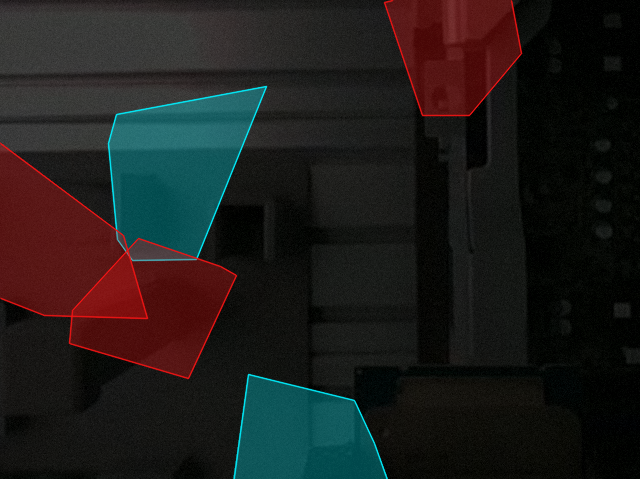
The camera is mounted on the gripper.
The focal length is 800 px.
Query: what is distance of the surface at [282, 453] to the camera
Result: 412 millimetres
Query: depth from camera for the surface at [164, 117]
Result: 414 millimetres
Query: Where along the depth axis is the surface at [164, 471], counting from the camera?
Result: 397 millimetres
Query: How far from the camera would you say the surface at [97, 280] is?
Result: 416 millimetres
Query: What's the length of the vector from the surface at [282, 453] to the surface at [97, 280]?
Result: 126 millimetres
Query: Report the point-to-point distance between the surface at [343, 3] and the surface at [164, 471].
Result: 243 millimetres
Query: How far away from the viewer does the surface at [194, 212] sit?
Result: 409 millimetres
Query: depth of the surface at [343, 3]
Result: 400 millimetres
